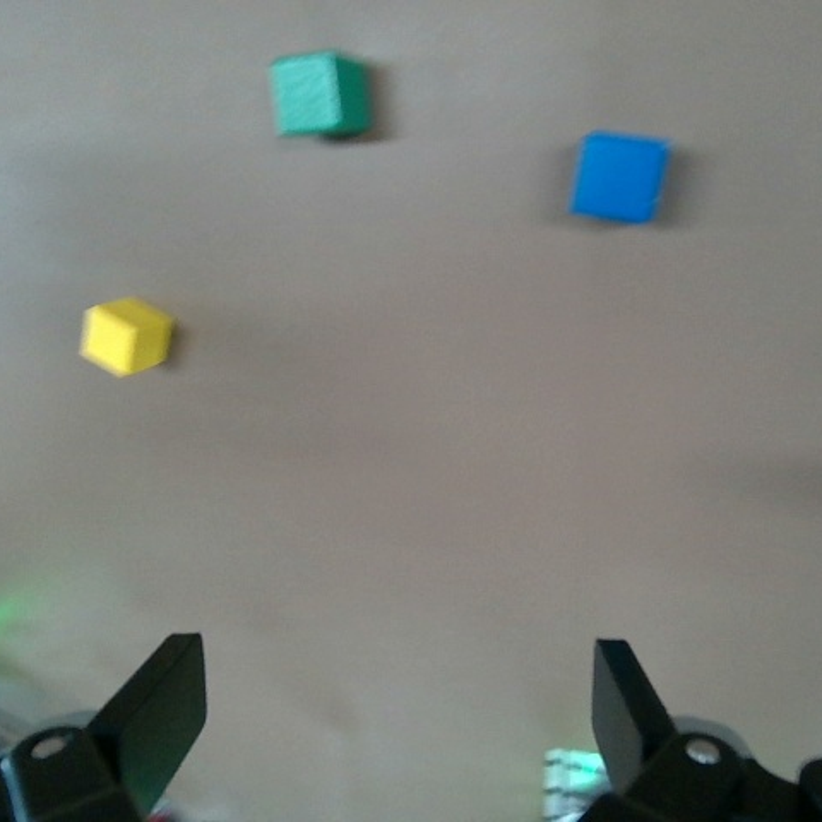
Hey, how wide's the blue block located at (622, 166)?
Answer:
0.050m
